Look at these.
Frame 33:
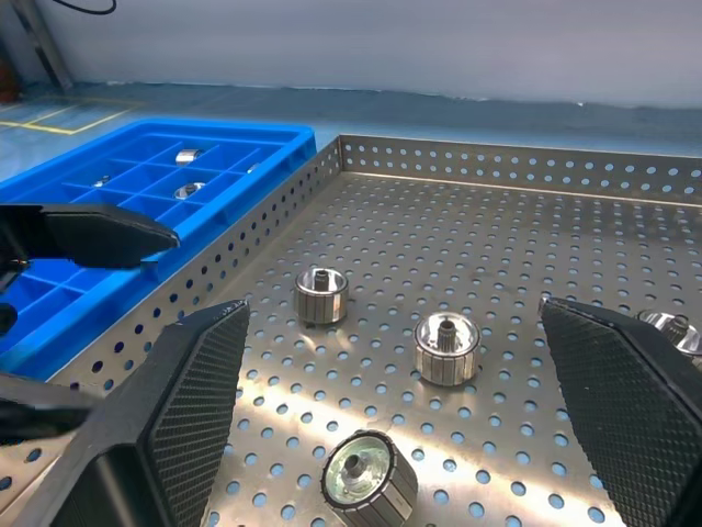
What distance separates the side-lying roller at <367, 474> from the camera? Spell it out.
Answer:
one hundred eighty-four millimetres
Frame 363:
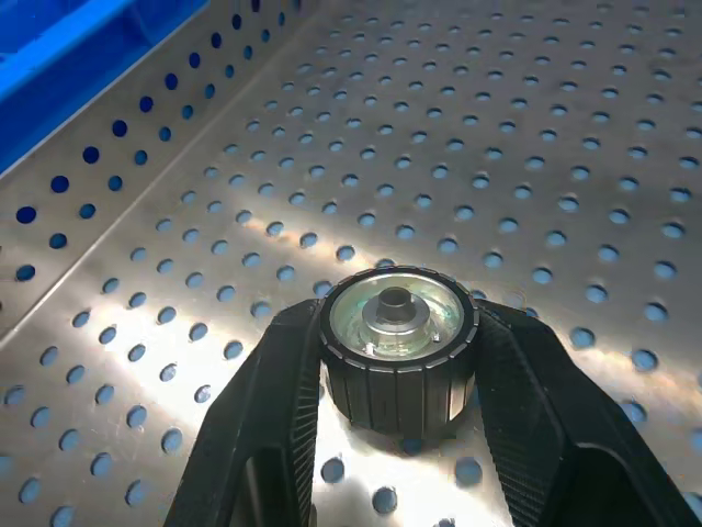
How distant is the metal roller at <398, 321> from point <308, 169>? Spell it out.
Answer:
one hundred ten millimetres
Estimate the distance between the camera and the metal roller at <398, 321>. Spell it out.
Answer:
ninety-three millimetres
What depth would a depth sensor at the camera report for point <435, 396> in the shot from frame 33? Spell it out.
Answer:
two hundred forty-nine millimetres
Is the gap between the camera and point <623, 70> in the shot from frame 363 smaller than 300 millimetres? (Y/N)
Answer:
Y
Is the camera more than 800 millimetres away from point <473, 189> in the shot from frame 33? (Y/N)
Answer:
N
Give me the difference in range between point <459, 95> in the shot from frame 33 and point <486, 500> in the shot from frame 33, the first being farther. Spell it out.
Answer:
five hundred seventy-one millimetres
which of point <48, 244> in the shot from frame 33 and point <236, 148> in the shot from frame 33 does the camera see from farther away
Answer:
point <236, 148> in the shot from frame 33
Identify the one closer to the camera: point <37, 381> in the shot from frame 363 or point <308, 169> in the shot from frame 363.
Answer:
point <37, 381> in the shot from frame 363
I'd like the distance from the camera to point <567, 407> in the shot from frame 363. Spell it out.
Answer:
sixty-two millimetres
